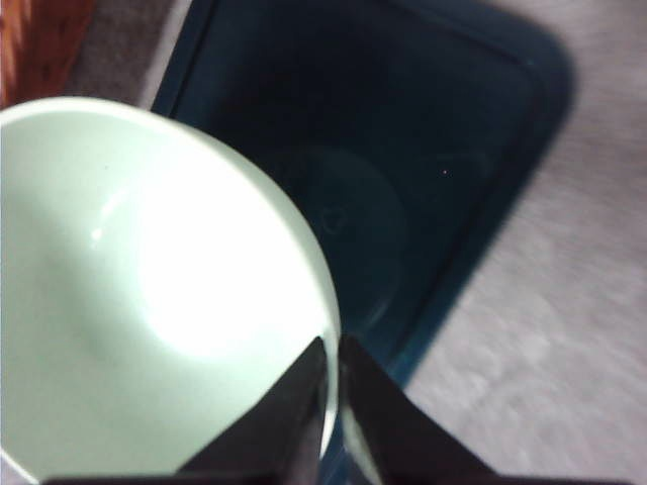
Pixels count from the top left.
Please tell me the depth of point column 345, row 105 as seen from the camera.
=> Roughly 19.3 cm.
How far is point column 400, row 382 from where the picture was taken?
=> I'd say 20.1 cm.
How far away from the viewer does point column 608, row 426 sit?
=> The camera is 18.8 cm from point column 608, row 426.
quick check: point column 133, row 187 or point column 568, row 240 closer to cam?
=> That would be point column 133, row 187.
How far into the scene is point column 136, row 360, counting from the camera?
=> The depth is 17.4 cm.
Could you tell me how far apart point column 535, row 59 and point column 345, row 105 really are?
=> My estimate is 7.4 cm.
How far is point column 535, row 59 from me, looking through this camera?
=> Around 16.9 cm.
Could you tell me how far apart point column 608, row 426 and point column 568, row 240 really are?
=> That's roughly 7.9 cm.
